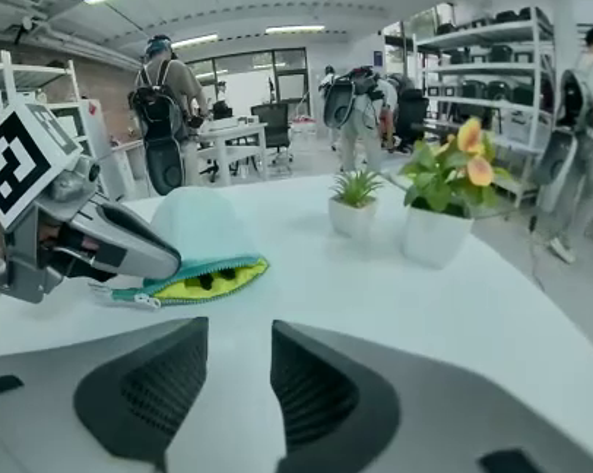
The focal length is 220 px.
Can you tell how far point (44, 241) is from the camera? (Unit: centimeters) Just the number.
10.4
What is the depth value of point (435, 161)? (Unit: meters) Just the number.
0.209
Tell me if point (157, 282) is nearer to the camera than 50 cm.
yes
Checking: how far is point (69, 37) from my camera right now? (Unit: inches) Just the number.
49.1
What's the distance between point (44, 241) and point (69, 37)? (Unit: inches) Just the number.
155.3
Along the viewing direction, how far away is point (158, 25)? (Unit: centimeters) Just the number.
244.8
